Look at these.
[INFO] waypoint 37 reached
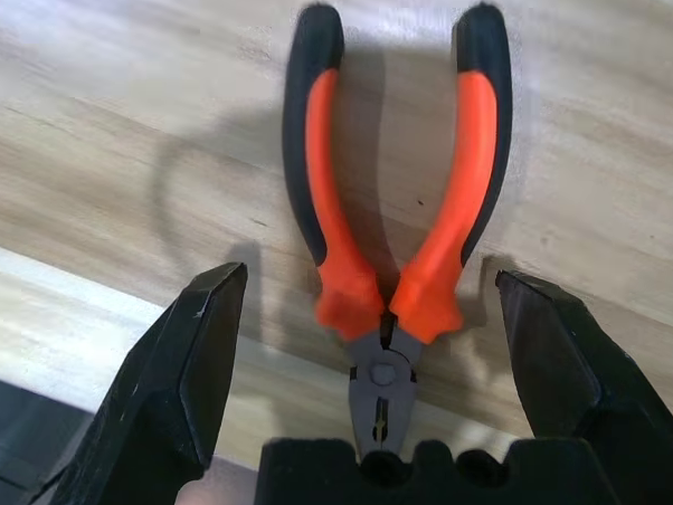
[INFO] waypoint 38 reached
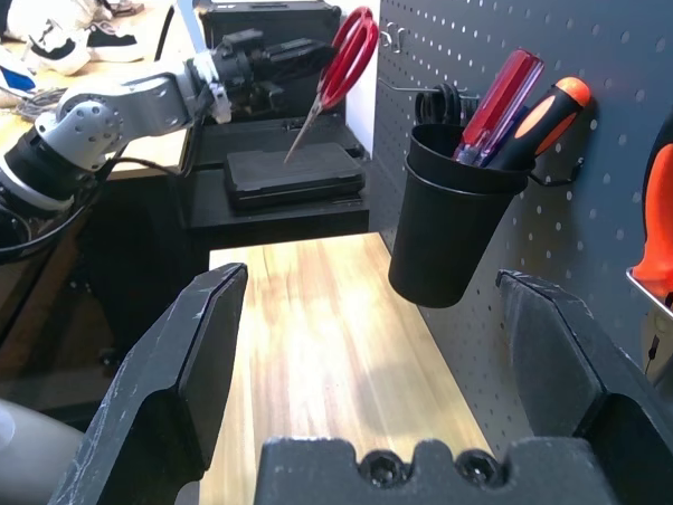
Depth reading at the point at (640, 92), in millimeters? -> 234
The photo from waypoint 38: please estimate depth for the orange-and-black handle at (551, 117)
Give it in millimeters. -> 261
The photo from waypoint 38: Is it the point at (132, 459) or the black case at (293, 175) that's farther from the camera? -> black case at (293, 175)
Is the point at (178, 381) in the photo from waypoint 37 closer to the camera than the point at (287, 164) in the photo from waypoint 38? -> Yes
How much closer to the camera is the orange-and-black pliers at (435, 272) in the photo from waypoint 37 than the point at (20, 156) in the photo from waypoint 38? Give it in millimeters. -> 247
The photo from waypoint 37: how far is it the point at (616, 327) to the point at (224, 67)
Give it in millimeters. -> 142
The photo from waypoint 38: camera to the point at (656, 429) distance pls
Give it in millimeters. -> 69
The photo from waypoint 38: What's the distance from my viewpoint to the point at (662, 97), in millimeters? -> 220
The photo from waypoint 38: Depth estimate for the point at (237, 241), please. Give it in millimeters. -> 1010
